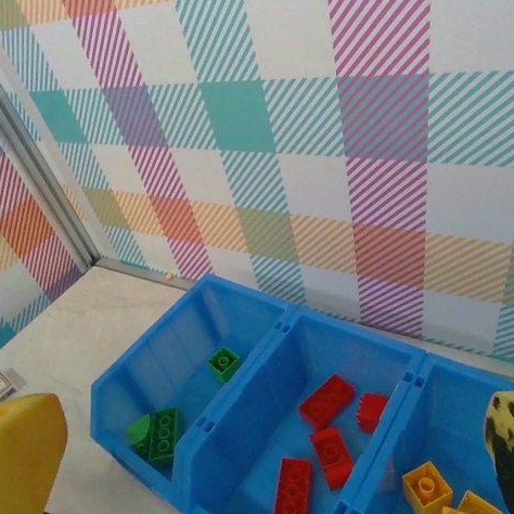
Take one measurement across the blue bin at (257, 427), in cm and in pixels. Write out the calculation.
Actual span ~ 15.0 cm
Edges: (229, 394), (370, 464)
Span in pixels = sqrt((370 - 229)**2 + (464 - 394)**2) = 157 px
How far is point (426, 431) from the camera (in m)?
0.454
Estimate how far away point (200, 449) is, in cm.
39.7
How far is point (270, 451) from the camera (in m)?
0.489
